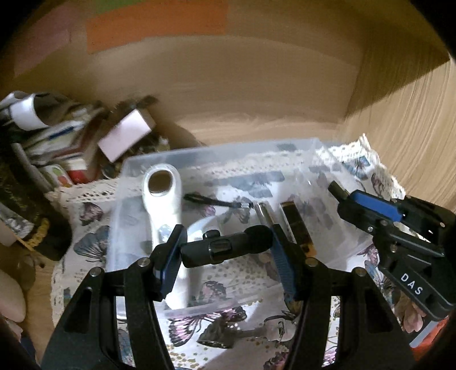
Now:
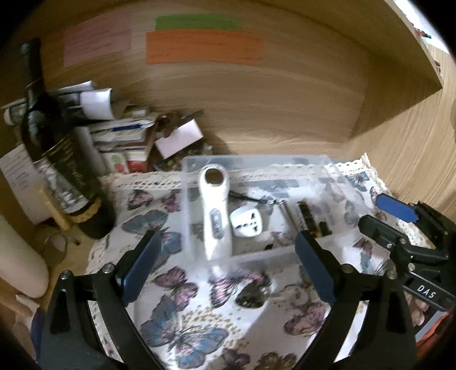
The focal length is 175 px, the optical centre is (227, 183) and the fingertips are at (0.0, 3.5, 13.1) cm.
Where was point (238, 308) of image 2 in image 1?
[205, 347]
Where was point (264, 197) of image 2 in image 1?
[237, 198]
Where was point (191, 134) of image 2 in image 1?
[136, 129]
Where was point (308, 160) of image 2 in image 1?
[295, 145]
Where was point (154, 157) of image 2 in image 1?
[102, 161]
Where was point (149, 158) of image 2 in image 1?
[96, 163]
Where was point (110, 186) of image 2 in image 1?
[59, 201]
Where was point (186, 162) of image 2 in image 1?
[128, 166]
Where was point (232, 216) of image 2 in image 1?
[190, 232]
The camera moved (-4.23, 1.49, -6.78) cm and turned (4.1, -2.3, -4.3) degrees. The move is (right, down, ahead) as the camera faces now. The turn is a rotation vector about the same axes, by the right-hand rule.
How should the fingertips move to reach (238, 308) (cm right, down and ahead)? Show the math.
In image 1: (205, 347)
Lens distortion: too large to triangulate
Estimated depth ≈ 16.6 cm
Right of the camera ≈ 1.3 cm
Down from the camera ≈ 14.6 cm
From the fingertips = (right, down, depth) - fingertips = (1.3, 14.6, 16.6) - (0.0, 3.5, 13.1) = (1.3, 11.1, 3.5) cm
If I closed now, would that point be between the fingertips? no
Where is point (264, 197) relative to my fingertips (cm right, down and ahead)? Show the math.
In image 1: (237, 198)
Lens distortion: small
Without the rotation = (237, 198) rotated by (-4.1, 2.3, 4.3) degrees = (243, 212)
Disparity in x = 243 - 264 = -21 px
Pixels from centre = 243 - 227 = 16 px
Depth = (focal length * move right - pixels from centre * move ahead) / disparity = (175 * (-4.23) - 16 * (-6.78)) / (-21) = (-740.25 - (-108.48)) / (-21) = -631.77 / (-21) = 30.1 cm
Right of the camera = (x - centre x) * depth / focal length = (264 - 227) * 30.1 / 175 = 6.4 cm
Down from the camera = (y - centre y) * depth / focal length = (197 - 183) * 30.1 / 175 = 2.4 cm
From the fingertips = (right, down, depth) - fingertips = (6.4, 2.4, 30.1) - (0.0, 3.5, 13.1) = (6.4, -1.1, 17.0) cm
If I closed now, would that point be between the fingertips? no
